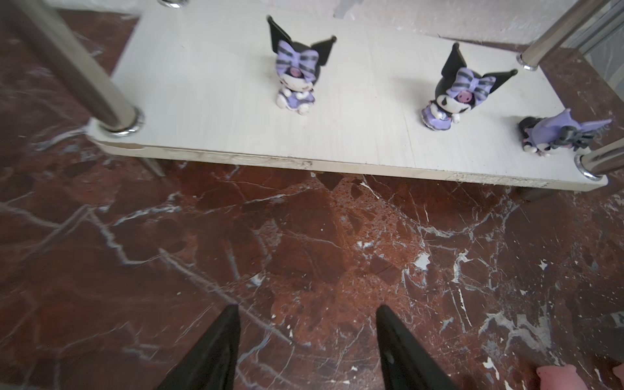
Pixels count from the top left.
If this image were rotated 180 degrees, which side of the dark figurine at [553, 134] would the gripper be on, left or right?
1. right 2. left
Answer:
1
If the striped bow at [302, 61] drifted to the left in the image, would it gain clearance from the dark figurine?
1. yes 2. no
Answer:
1
If a horizontal line swept down the image from its top edge, which would it touch first, the striped bow or the dark figurine?
1. the striped bow 2. the dark figurine
Answer:
1
Treating the picture as a map oriented with north at the top, which is further south: the striped bow or the dark figurine?
1. the striped bow 2. the dark figurine
Answer:
2
